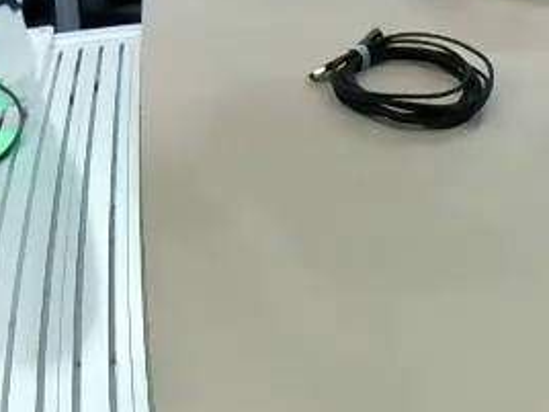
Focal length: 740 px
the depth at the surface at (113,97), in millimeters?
I'd say 929 millimeters.
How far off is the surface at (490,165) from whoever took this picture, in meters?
Depth: 0.541 meters.
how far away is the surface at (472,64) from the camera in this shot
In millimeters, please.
Somewhere near 672 millimeters.
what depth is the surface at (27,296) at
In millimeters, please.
It's 644 millimeters away.
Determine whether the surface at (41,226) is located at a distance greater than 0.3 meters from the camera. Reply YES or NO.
YES
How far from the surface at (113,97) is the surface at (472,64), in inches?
~18.3 inches
